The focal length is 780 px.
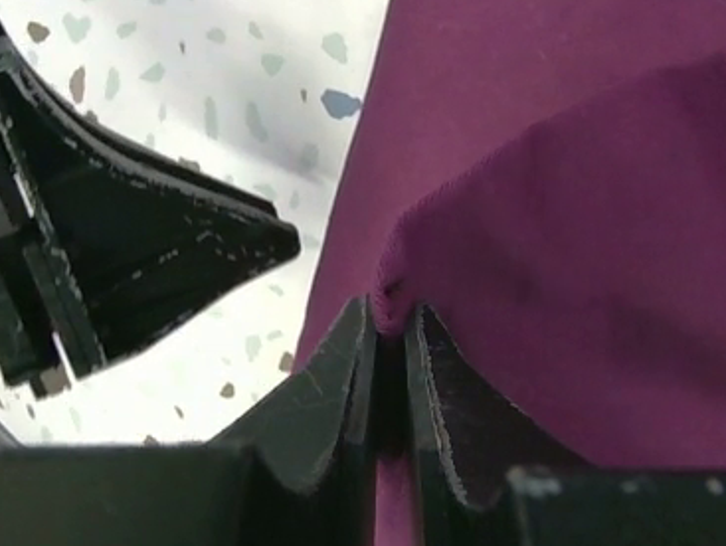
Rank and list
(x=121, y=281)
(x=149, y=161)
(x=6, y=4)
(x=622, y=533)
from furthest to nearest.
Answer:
1. (x=6, y=4)
2. (x=149, y=161)
3. (x=121, y=281)
4. (x=622, y=533)

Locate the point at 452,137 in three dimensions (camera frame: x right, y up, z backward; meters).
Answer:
(0.030, 0.046, -0.262)

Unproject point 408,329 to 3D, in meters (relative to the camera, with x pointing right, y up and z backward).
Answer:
(0.008, -0.009, -0.128)

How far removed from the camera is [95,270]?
0.235m

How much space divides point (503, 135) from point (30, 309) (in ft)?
0.504

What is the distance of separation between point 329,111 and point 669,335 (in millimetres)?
156

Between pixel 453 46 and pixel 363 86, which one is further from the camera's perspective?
pixel 363 86

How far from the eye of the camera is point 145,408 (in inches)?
17.46

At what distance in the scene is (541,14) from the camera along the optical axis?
0.239 meters

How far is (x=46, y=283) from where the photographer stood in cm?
22.2

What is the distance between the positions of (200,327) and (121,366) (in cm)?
8.1

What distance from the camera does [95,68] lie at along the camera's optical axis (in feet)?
1.265

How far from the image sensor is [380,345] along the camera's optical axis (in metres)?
0.125

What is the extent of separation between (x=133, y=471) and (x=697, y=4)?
226 mm

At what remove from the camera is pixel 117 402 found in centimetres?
46.0

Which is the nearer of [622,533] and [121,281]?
[622,533]

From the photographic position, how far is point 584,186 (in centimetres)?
22.1

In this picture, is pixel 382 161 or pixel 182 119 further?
pixel 182 119

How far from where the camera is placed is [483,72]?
25.2cm

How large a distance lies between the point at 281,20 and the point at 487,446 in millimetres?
260

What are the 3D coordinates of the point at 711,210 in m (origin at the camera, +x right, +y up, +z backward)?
(0.099, 0.018, -0.215)

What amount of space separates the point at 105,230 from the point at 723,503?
22.0 centimetres

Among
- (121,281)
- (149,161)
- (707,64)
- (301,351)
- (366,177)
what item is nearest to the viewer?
(707,64)
